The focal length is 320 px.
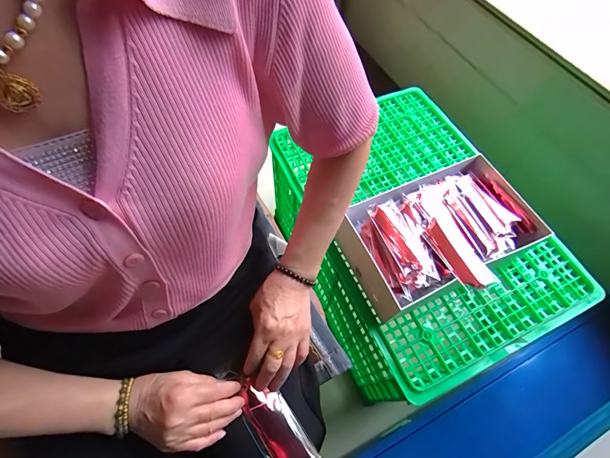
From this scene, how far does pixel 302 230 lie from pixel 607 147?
922 mm

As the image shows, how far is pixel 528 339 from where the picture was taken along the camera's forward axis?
1.903ft

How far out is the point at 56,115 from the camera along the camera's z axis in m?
0.178

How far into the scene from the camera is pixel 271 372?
14.71 inches

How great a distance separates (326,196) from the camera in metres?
0.378

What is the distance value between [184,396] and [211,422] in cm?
4.7

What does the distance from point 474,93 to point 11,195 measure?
1.331m

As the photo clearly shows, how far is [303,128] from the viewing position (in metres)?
0.325

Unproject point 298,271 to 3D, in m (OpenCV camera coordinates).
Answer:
(-0.008, 0.053, 0.397)

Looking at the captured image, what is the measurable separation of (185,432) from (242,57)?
359mm

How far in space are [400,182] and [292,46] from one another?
550 mm

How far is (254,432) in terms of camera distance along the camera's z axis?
1.260 ft

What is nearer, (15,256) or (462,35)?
(15,256)

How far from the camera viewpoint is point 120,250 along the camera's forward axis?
223mm

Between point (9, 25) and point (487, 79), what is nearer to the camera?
point (9, 25)

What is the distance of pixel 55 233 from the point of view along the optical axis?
0.198 meters

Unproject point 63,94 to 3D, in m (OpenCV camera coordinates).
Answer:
(-0.131, -0.073, 0.173)

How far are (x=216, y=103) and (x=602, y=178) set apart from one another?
1.085 metres

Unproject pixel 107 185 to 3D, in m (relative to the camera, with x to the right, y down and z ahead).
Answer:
(-0.123, -0.027, 0.200)

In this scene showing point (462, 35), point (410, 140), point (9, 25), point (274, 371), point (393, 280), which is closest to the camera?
point (9, 25)

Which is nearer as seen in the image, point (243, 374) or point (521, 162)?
point (243, 374)

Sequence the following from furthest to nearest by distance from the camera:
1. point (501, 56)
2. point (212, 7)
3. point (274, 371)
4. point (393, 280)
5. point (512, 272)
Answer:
1. point (501, 56)
2. point (512, 272)
3. point (393, 280)
4. point (274, 371)
5. point (212, 7)

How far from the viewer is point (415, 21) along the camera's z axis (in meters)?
1.333
